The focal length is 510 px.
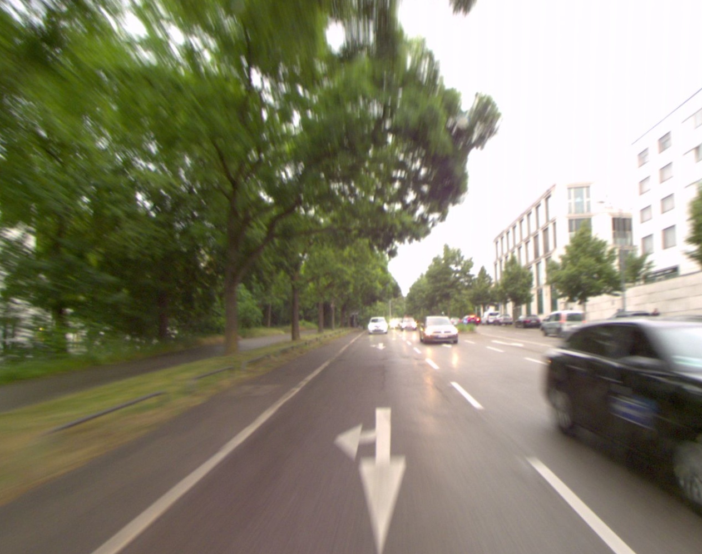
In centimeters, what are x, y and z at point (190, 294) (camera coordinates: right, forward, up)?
(-818, 2722, -100)

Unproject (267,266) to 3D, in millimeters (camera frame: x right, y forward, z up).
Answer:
(-3580, 23098, 410)

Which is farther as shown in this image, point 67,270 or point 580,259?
point 580,259

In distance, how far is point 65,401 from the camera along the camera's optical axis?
988 centimetres

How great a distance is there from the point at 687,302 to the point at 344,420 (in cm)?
3574

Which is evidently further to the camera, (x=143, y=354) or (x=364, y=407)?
(x=143, y=354)

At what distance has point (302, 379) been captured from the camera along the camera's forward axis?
1310 centimetres

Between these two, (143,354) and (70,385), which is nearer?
(70,385)

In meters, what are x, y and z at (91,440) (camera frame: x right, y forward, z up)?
(-3.19, 6.48, -2.06)

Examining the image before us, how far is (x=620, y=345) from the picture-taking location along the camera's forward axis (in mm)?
5822

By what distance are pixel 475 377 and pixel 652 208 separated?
46.2 m

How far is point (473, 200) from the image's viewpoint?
13.8 meters

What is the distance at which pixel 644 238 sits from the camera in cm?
4925

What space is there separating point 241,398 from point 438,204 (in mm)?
7890

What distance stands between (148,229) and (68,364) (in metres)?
6.85

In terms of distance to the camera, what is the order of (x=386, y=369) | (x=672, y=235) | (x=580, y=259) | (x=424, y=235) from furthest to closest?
(x=672, y=235), (x=580, y=259), (x=424, y=235), (x=386, y=369)

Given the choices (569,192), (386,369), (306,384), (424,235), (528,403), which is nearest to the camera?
(528,403)

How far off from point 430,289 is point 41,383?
124 ft

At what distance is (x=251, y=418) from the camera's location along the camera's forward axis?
27.4 ft

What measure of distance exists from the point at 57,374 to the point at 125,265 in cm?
801

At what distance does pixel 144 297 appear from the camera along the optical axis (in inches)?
850

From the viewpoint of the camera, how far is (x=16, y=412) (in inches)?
358

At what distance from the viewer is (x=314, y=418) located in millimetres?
8276
